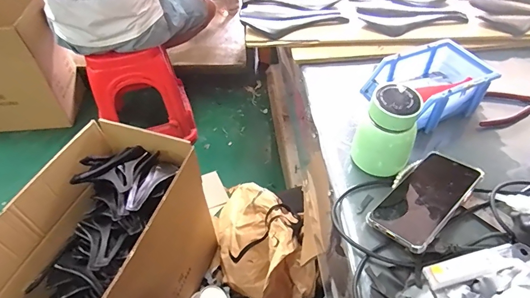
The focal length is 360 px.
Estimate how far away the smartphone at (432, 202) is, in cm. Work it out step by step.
Opposite edges: (456, 160), (392, 239)
True span across the view ≈ 13.3 cm
Apparent span = √((456 − 392)² + (239 − 160)²) = 102 px
Depth = focal length × true span / apparent span = 360 × 13.3 / 102 = 46.9 cm
